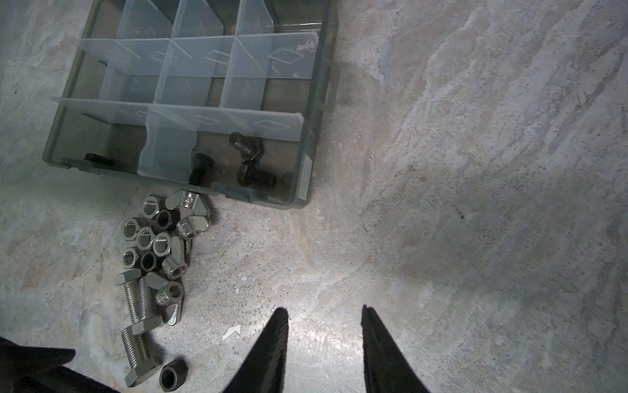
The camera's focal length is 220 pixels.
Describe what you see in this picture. A divided, see-through plastic box holding a few dark bolts sits on a mottled grey surface beside a pile of metal bolts and other small fasteners, with two dark gripper fingers at the bottom edge.
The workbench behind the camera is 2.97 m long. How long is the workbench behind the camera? The workbench is 2.97 m long.
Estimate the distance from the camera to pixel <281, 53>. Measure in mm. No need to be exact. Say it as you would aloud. two hundred millimetres
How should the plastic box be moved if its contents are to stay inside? Keep it level and lift gently.
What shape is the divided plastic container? The container looks rectangular.
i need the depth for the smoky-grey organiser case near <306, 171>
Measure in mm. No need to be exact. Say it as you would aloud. one hundred eighty-eight millimetres
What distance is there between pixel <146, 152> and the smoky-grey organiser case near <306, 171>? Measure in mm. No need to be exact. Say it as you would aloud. one hundred forty-five millimetres
